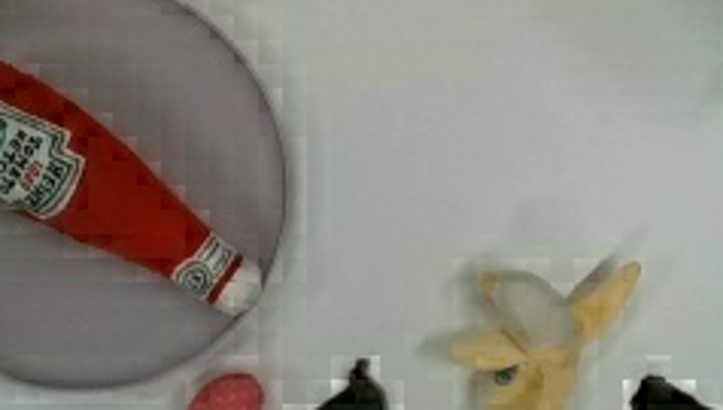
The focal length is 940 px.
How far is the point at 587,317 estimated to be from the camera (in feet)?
1.913

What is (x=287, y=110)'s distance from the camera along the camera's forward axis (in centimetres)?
58.1

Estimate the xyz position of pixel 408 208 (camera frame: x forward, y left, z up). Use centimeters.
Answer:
(58.3, -2.9, -0.2)

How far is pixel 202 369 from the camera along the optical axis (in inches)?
22.62

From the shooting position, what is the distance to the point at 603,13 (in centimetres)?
59.5

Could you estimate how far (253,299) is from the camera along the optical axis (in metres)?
0.558

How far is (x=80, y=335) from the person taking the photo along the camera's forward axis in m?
0.571

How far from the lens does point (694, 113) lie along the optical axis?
594 mm

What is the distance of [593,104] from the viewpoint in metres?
0.591

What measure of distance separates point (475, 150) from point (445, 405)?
16.0 centimetres

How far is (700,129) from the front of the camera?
0.594 m

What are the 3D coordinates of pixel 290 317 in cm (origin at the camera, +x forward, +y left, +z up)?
(57.7, 4.4, -7.0)

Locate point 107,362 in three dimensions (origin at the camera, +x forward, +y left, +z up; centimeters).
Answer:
(56.9, 15.6, -9.7)

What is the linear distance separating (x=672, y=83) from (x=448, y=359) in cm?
22.2

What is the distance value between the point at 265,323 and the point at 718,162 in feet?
0.979

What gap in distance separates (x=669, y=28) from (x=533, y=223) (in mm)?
148

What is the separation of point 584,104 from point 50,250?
34.3 cm

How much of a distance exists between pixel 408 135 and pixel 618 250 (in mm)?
148
